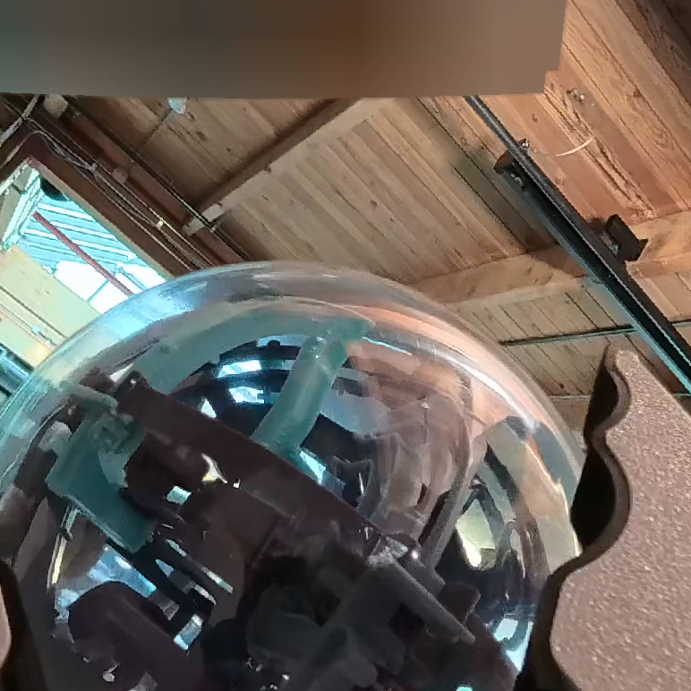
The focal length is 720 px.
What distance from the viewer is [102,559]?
13.3cm

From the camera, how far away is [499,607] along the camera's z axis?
137mm

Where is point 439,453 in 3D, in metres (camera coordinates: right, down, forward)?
(0.018, 0.022, 0.143)

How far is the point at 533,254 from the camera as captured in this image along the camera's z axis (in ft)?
12.96

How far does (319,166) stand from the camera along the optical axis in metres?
4.37

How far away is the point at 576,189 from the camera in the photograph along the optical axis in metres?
3.46

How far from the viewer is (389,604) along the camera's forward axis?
4.81 inches

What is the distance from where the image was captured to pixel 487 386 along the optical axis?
0.503 ft

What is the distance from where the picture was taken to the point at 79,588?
0.13 metres

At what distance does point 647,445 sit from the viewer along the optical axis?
10.2 centimetres
